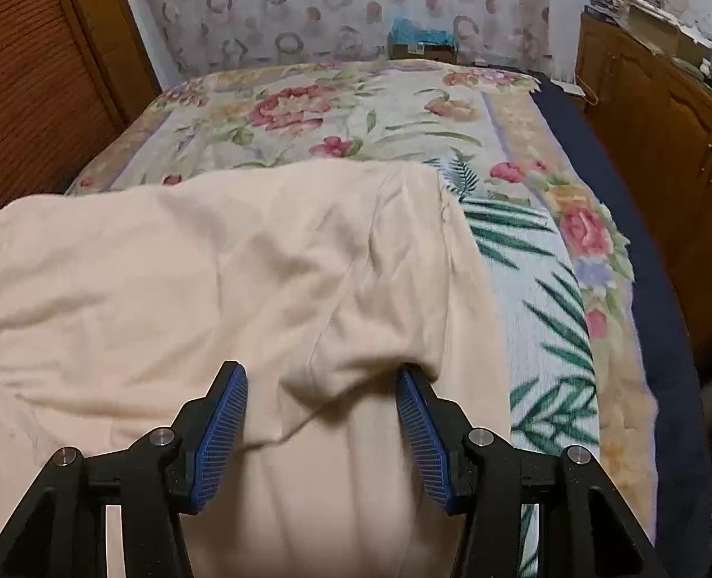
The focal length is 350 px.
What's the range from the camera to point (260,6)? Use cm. 128.5 centimetres
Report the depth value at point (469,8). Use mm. 1208 millimetres
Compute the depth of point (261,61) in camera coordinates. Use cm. 153.8 centimetres
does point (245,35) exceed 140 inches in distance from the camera No
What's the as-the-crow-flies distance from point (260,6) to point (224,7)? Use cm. 19.5 centimetres
